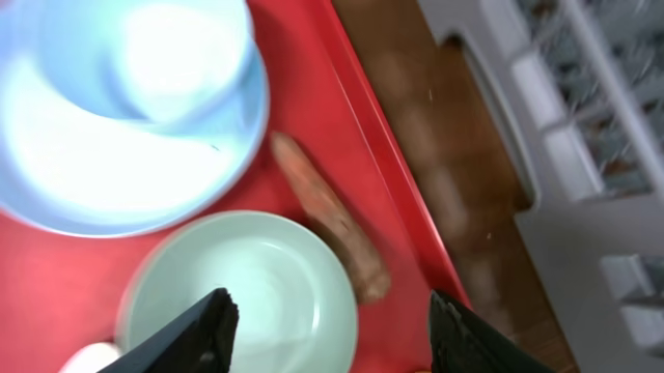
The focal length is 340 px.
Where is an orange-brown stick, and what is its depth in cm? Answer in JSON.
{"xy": [337, 228], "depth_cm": 20.9}
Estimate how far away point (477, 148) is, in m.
0.267
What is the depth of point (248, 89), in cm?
22.9
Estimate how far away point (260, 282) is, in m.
0.209
